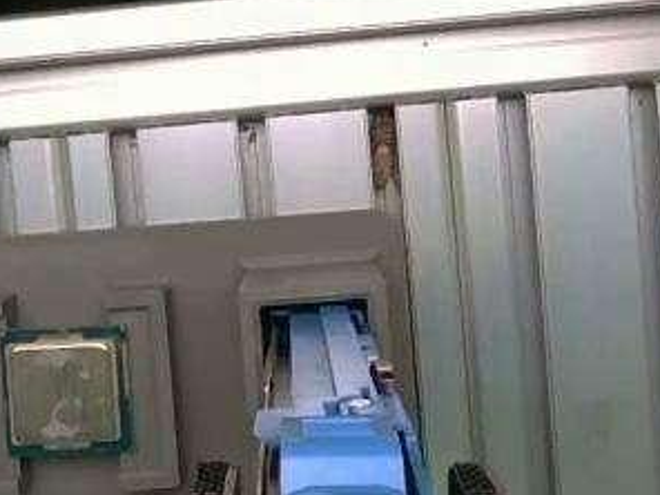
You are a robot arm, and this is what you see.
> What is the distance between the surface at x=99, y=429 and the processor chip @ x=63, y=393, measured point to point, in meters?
Roughly 0.015m.
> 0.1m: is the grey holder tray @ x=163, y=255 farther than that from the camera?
Yep.
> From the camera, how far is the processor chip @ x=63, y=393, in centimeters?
Roughly 25.6cm.
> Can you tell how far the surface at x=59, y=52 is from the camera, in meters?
Roughly 0.262m.
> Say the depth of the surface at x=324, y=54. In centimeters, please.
Roughly 26.6cm.
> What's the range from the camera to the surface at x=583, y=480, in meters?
Roughly 0.284m.
